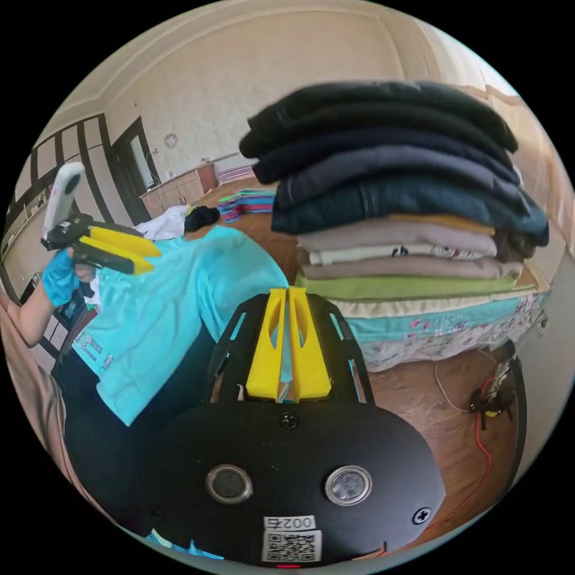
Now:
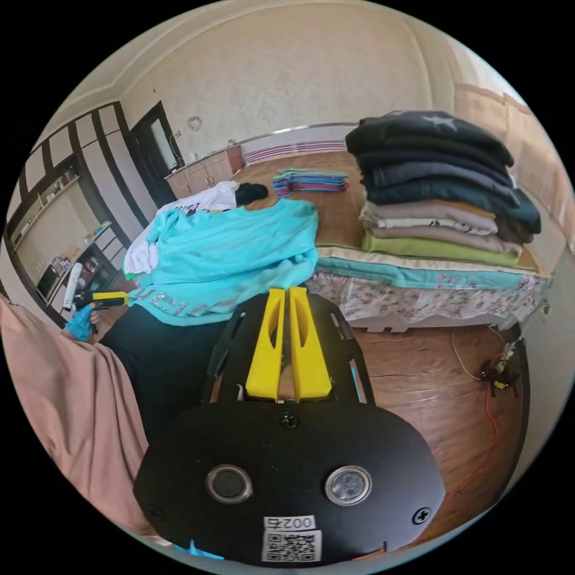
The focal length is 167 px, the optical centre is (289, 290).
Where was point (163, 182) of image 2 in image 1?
[139, 201]
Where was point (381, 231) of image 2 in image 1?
[315, 270]
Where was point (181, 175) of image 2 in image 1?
[155, 194]
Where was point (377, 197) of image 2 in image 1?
[287, 225]
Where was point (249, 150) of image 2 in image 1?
[222, 169]
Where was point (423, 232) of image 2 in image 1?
[381, 267]
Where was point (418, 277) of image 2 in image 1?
[378, 327]
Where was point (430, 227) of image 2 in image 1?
[394, 257]
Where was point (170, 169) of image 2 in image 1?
[146, 187]
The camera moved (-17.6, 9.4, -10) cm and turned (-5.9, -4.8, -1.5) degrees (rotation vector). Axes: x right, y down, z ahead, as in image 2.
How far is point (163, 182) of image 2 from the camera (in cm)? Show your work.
In image 1: (139, 201)
Lens distortion: too large to triangulate
Depth ≈ 248.5 cm
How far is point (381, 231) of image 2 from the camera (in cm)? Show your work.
In image 1: (315, 270)
Lens distortion: too large to triangulate
Depth ≈ 40.1 cm
